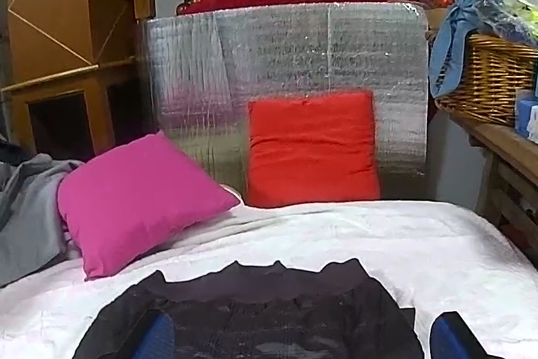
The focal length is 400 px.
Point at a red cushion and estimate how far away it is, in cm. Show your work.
Location: (311, 149)
Edges: (248, 154), (374, 144)
Size in pixels = sqrt((374 - 248)^2 + (154 - 144)^2) = 126 px
Real size ≈ 39.4 cm
Distance = focal length * real size / size in pixels = 400 * 39.4 / 126 = 125.1 cm
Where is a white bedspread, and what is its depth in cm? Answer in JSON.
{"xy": [2, 350], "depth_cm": 57.7}
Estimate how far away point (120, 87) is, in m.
1.266
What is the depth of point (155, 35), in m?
1.249
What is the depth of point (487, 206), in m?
1.337
